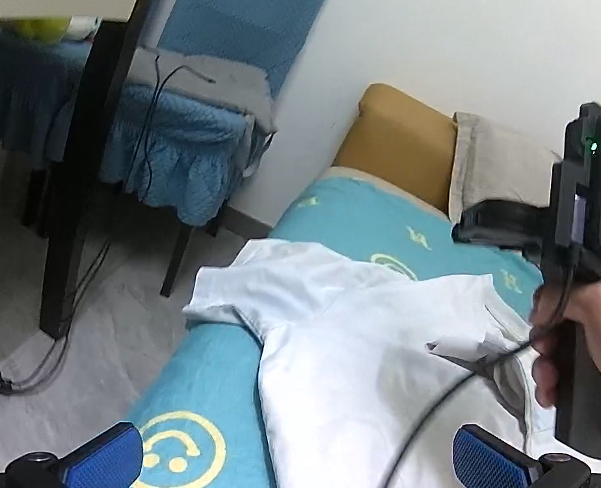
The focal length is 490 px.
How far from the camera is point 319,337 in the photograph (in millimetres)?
434

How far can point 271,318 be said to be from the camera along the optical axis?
0.44 metres

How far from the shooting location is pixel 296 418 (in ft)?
1.10

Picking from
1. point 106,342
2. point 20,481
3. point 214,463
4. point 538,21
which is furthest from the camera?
point 538,21

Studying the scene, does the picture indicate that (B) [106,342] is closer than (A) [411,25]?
Yes

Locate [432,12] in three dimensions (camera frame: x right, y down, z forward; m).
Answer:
(0.328, -0.596, 1.102)

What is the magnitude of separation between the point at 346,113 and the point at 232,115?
42.1cm

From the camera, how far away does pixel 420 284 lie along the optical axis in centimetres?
56.9

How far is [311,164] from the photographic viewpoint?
1.30 meters

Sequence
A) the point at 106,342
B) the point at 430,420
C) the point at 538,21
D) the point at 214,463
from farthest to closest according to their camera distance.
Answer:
1. the point at 538,21
2. the point at 106,342
3. the point at 430,420
4. the point at 214,463

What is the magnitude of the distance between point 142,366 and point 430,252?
0.55m

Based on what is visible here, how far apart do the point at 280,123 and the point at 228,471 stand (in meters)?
1.10

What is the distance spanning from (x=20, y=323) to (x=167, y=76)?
54.8 cm

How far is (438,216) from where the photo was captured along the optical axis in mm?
949

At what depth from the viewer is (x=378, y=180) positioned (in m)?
1.04

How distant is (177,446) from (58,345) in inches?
24.22

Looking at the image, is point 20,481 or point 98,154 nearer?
point 20,481

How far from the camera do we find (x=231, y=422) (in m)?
0.33

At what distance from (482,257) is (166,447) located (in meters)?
0.72

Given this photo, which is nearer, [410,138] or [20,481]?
[20,481]

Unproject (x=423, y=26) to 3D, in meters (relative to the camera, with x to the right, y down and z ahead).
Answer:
(0.304, -0.559, 1.120)

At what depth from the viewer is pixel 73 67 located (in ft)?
2.75

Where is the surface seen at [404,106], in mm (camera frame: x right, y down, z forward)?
(244, -332, 1113)
